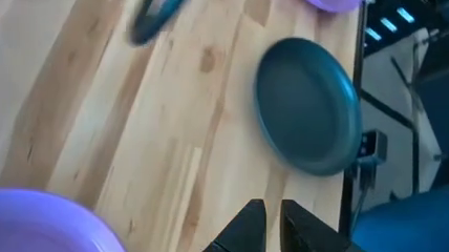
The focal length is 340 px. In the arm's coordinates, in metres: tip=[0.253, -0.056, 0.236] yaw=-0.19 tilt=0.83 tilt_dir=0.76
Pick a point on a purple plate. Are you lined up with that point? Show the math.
Purple plate: at (7, 243)
Where the gripper would land if lowered straight down: (118, 244)
Error right in the picture: about -0.082 m
Error up in the picture: about 0.001 m
Picture right, in the arm's axes = (cos(yaw), sin(yaw)) = (cos(-0.19), sin(-0.19)) = (0.982, -0.189)
Picture up, in the arm's axes = (-sin(yaw), cos(yaw)) = (0.189, 0.982)
Move = error right * picture right + error up * picture up = -0.082 * (0.982, -0.189) + 0.001 * (0.189, 0.982) = (-0.080, 0.016) m
Goal = tip + move = (0.253, -0.056) + (-0.080, 0.016) = (0.173, -0.040) m
Length of the move = sqrt((-0.080)^2 + 0.016^2) = 0.082 m
Lined up (within 0.02 m)? 0.082 >= 0.02, so no
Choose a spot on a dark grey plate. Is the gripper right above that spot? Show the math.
Dark grey plate: at (307, 106)
Where the gripper would land if lowered straight down: (118, 244)
Error right in the picture: about 0.249 m
Error up in the picture: about 0.201 m
Picture right, in the arm's axes = (cos(yaw), sin(yaw)) = (cos(-0.19), sin(-0.19)) = (0.982, -0.189)
Picture up, in the arm's axes = (-sin(yaw), cos(yaw)) = (0.189, 0.982)
Move = error right * picture right + error up * picture up = 0.249 * (0.982, -0.189) + 0.201 * (0.189, 0.982) = (0.283, 0.150) m
Goal = tip + move = (0.253, -0.056) + (0.283, 0.150) = (0.536, 0.094) m
Length of the move = sqrt(0.283^2 + 0.150^2) = 0.320 m
Lined up (within 0.02 m)? 0.320 >= 0.02, so no
